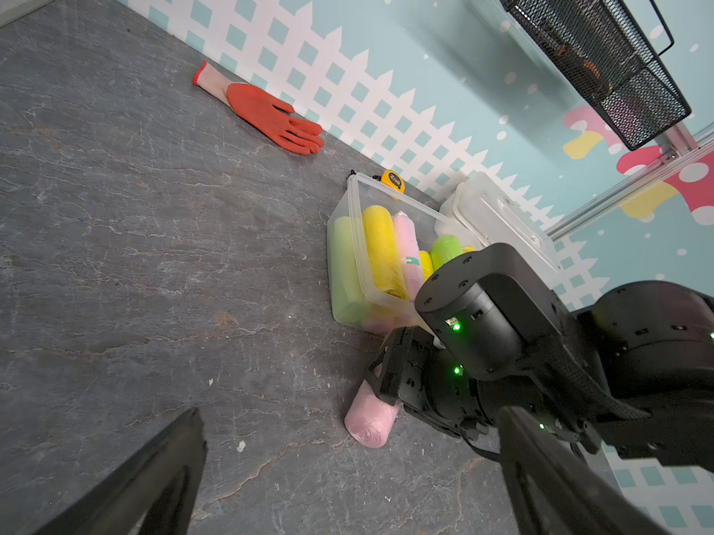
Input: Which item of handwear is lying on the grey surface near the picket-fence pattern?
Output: Glove
Input: Tell me if the spot at (x=532, y=215) is farther away than the spot at (x=299, y=264).
Output: yep
Input: Work out whether the spot at (x=69, y=467) or the spot at (x=485, y=207) is the more distant one.
Output: the spot at (x=485, y=207)
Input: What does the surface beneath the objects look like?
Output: Dark grey, stone-like with veins
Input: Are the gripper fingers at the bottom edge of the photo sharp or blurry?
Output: Blurry
Input: Which has the lower depth value, the spot at (x=59, y=491) or the pink trash-bag roll at (x=367, y=415)?
Output: the spot at (x=59, y=491)
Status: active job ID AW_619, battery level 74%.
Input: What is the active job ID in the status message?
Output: AW_619
